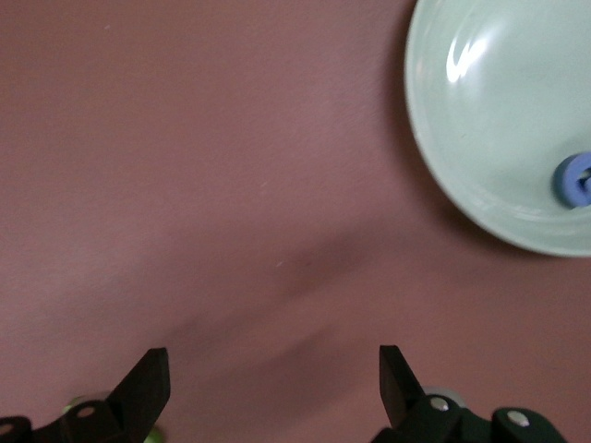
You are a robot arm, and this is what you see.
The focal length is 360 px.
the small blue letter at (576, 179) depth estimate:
206 mm
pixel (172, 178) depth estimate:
216 mm
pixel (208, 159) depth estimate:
215 mm
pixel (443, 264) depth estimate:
220 mm
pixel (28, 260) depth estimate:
223 mm
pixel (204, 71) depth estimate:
209 mm
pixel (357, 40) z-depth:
206 mm
